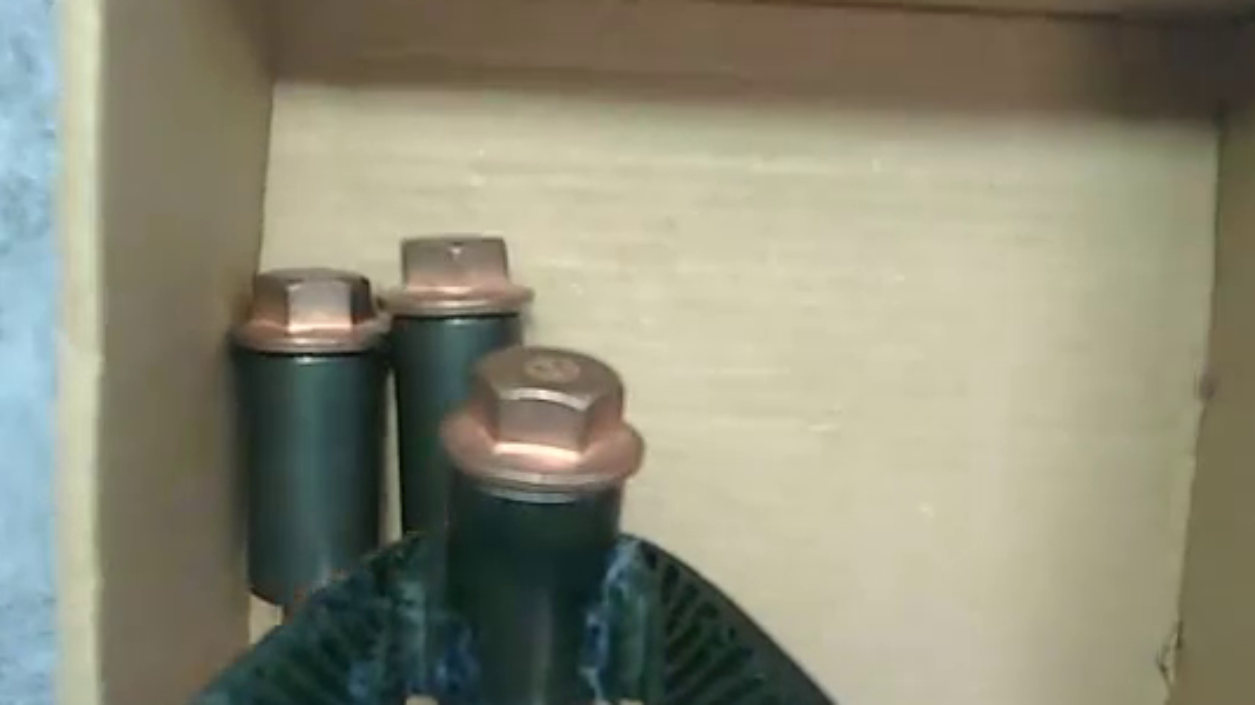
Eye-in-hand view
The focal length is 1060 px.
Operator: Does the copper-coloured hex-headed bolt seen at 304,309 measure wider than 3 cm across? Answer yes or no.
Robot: No.
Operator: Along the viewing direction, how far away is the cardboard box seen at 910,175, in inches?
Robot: 6.1
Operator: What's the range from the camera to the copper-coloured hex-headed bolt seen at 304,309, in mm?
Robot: 137
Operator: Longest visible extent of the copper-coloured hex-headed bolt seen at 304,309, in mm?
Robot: 17
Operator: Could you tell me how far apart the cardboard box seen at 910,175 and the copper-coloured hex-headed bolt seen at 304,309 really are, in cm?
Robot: 8.9
